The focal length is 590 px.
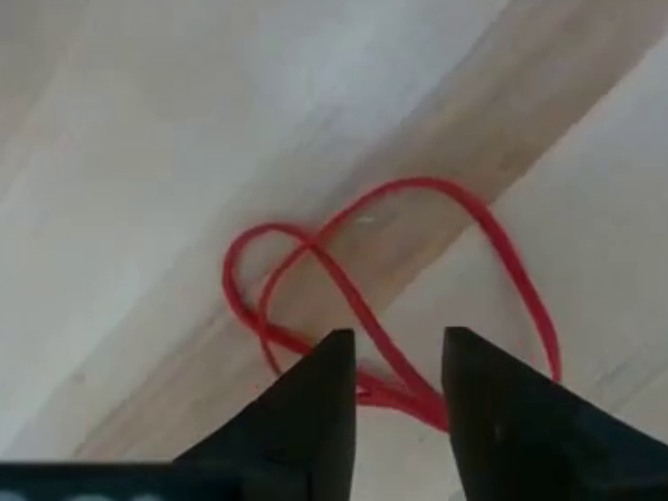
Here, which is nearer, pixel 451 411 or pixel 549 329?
pixel 451 411

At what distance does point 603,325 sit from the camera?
12.6 centimetres

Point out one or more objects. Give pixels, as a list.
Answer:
- red band (365, 313)

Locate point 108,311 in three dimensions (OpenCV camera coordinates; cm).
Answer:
(-5.5, 1.5, 14.5)

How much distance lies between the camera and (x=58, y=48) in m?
0.138

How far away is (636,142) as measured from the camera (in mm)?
119

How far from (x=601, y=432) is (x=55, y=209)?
12.9 centimetres

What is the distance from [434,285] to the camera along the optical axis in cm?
13.1

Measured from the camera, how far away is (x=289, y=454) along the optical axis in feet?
0.203

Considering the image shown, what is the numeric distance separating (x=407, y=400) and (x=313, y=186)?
0.054 metres

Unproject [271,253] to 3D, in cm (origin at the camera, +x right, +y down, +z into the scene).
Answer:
(-1.4, 0.1, 13.6)

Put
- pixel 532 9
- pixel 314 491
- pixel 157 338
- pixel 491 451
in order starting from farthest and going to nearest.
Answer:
pixel 157 338, pixel 532 9, pixel 491 451, pixel 314 491

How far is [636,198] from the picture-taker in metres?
0.121

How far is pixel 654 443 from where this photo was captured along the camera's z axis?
64 mm

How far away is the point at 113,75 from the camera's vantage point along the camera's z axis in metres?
0.136

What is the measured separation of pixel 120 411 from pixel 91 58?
0.086 m

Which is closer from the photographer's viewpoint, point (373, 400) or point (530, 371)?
point (530, 371)

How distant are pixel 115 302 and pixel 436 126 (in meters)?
0.087
